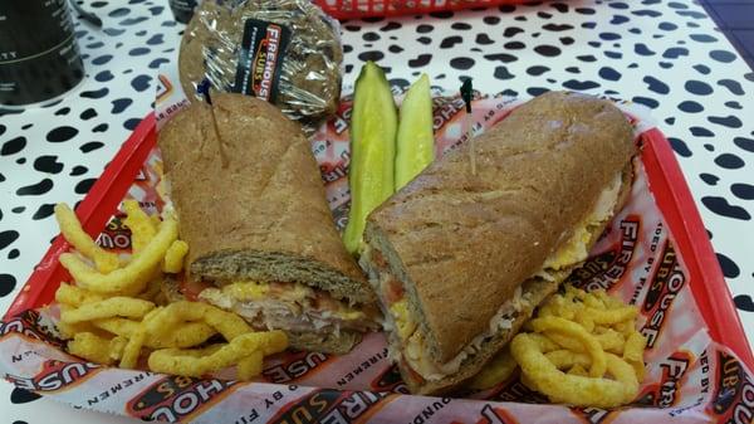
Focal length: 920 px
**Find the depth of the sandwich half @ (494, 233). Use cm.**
35.6 centimetres

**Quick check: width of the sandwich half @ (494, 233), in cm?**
6.9 centimetres

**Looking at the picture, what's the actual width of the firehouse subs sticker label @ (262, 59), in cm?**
2.2 centimetres

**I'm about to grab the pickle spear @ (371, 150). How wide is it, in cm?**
2.1 centimetres

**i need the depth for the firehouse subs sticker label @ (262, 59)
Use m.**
0.458 metres

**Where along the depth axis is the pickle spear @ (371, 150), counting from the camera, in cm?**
44.5 centimetres

